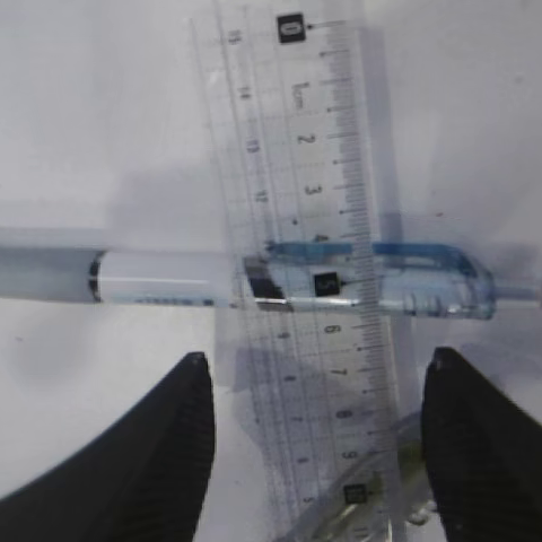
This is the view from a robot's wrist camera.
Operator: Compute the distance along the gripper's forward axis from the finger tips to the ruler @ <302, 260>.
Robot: ~0.7 cm
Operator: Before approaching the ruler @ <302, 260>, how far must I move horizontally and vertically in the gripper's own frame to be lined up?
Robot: left 0.3 cm, then up 2.2 cm
